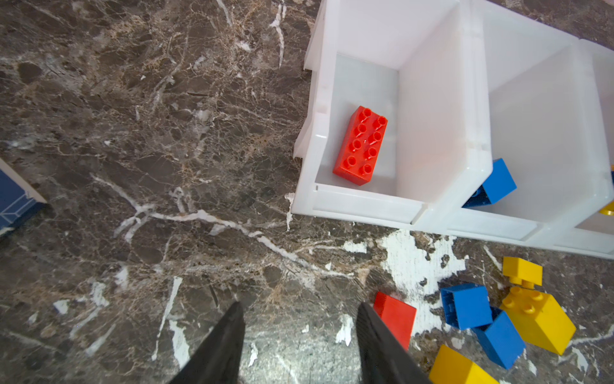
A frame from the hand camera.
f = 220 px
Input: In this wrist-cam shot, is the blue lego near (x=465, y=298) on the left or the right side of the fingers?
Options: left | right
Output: right
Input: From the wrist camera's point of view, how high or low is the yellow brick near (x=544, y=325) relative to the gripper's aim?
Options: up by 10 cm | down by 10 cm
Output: down by 10 cm
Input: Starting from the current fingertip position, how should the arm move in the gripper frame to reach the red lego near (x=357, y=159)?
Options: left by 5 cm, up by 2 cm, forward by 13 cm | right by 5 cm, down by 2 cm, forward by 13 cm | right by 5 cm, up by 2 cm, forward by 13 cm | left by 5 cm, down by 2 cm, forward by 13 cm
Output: right by 5 cm, up by 2 cm, forward by 13 cm
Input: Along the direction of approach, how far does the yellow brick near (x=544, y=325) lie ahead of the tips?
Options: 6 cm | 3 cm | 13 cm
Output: 6 cm
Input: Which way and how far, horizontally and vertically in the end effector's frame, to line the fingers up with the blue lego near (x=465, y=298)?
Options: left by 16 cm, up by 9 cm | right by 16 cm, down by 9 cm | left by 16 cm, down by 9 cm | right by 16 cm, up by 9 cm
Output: right by 16 cm, down by 9 cm
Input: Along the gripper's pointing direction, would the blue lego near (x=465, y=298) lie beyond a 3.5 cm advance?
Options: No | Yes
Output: Yes
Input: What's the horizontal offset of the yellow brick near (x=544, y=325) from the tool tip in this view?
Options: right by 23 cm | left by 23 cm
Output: right by 23 cm
